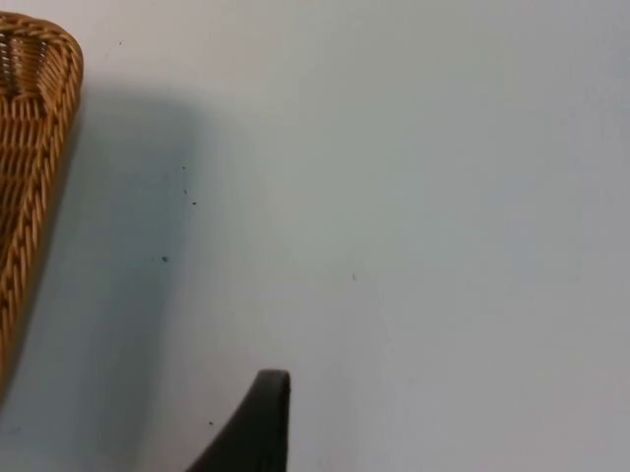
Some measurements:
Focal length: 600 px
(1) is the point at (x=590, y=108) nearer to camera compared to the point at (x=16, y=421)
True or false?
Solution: false
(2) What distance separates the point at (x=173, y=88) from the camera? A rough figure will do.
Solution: 47 centimeters
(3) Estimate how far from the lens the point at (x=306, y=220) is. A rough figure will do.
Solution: 45 centimeters
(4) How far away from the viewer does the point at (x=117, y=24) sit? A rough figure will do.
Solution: 49 centimeters
